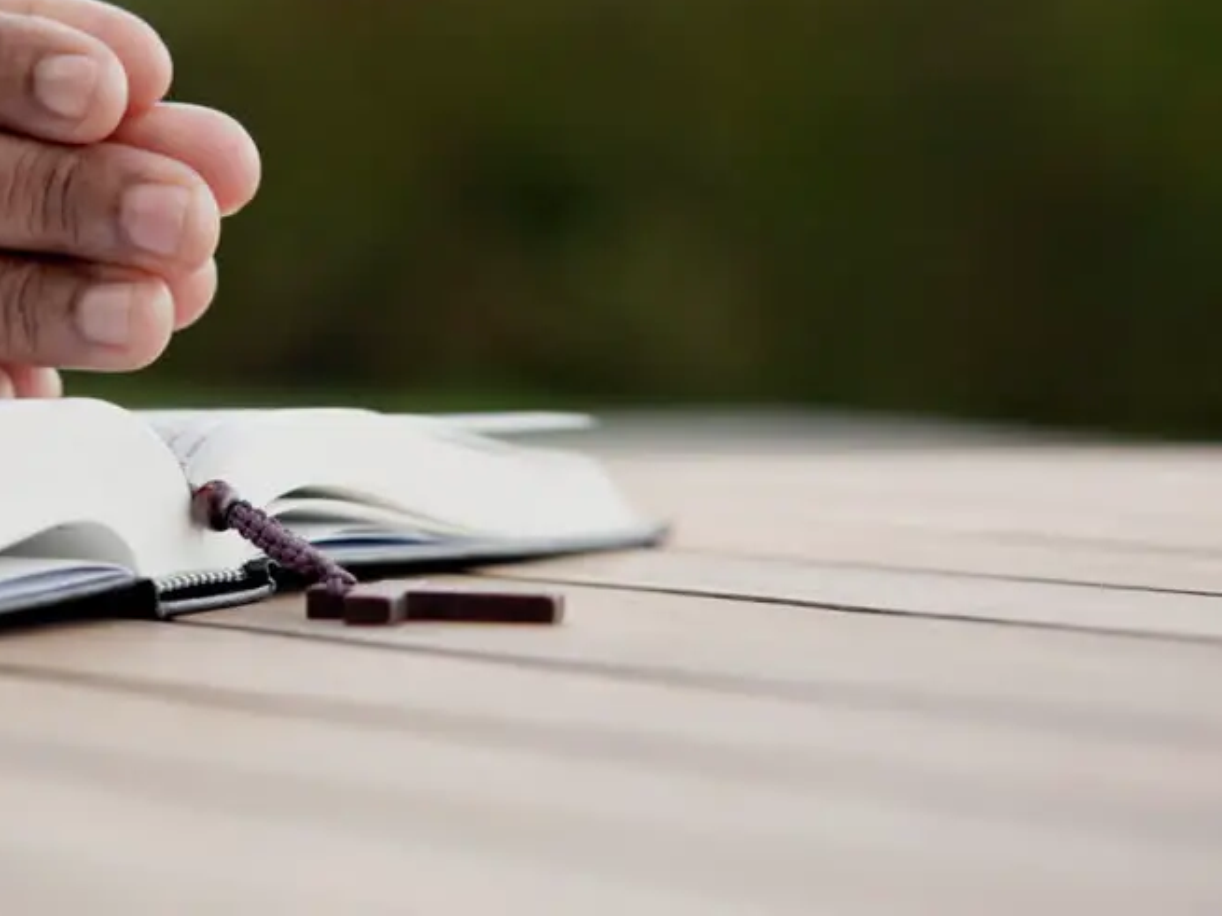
Prompt: What's the distance between the rosary near column 347, row 590 and the spot at pixel column 426, row 485?
Response: About 7.3 cm

Prompt: What's the distance between the spot at pixel column 366, row 530 and the spot at pixel column 131, row 99?
Response: About 12.2 cm

Prompt: Report the depth value at the rosary.
Response: About 78.0 cm

Prompt: At what distance from the camera does the spot at pixel column 426, row 485 appear?
Response: About 84.8 cm

Prompt: Range to the spot at pixel column 131, row 99?
Response: About 89.9 cm

Prompt: What's the distance to the spot at pixel column 155, row 536 from the camera position?
Response: About 78.6 cm

